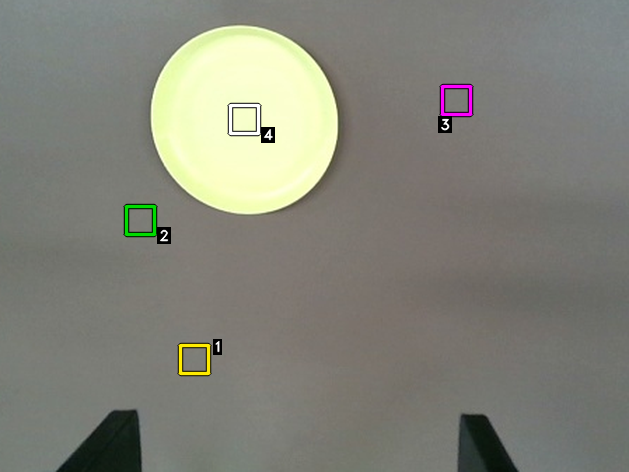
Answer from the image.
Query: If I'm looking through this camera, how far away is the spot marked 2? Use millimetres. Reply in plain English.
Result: The depth of the spot marked 2 is 590 millimetres.
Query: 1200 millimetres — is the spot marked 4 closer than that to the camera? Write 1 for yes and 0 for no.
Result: 1
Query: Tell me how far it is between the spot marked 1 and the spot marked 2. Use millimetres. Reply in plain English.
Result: Straight-line distance, the spot marked 1 to the spot marked 2: 174 millimetres.
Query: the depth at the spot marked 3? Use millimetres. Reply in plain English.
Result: Relative to the camera, the spot marked 3 sits at a depth of 537 millimetres.
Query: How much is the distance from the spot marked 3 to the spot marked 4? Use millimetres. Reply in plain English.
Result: The distance separating the spot marked 3 and the spot marked 4 is roughly 214 millimetres.
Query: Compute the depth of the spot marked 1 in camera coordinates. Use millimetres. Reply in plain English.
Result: The range from the camera to the spot marked 1 is 640 millimetres.
